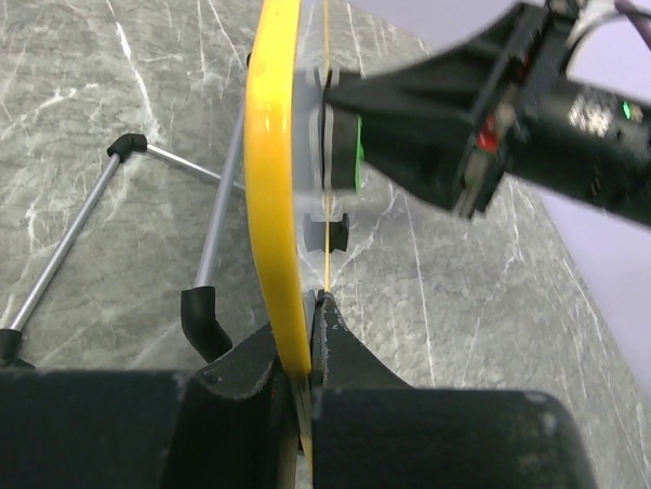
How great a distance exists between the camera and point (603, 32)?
0.668 meters

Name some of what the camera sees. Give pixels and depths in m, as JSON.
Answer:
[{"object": "stand legs", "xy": [58, 259], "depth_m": 0.212}]

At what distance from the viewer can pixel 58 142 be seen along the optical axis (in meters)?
0.238

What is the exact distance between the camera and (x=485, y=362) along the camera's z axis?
39.8 cm

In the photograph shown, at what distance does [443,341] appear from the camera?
374 mm

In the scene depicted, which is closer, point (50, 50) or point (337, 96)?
point (337, 96)

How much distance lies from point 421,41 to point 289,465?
2.350 ft

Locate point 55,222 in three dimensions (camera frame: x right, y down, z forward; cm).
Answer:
(-14.0, -1.2, 21.9)

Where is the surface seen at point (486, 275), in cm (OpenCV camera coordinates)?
(18.0, 3.5, 47.1)

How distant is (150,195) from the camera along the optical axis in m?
0.260

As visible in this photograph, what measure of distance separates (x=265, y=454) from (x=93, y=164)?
0.239 meters

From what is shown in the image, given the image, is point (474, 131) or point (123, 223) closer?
point (474, 131)

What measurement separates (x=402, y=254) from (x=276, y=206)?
34.2 cm

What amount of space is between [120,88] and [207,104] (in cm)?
6.2

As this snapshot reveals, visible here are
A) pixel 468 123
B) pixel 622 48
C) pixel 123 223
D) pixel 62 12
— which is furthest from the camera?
pixel 622 48

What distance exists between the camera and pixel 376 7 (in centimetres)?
59.7

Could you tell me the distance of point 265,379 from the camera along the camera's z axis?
7.4 cm

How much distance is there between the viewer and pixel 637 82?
0.639 metres
